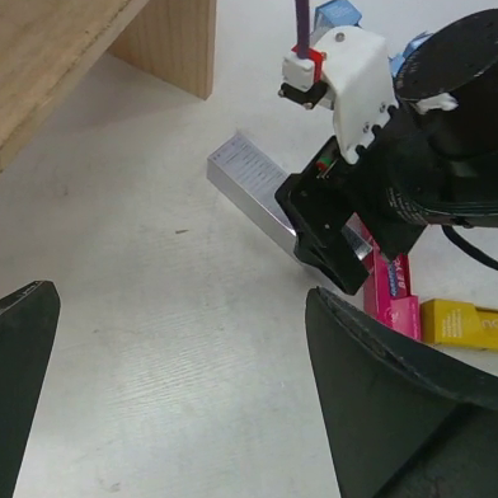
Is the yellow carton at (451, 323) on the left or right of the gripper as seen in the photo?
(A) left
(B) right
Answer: B
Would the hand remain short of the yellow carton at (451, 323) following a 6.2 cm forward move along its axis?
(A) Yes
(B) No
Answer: A
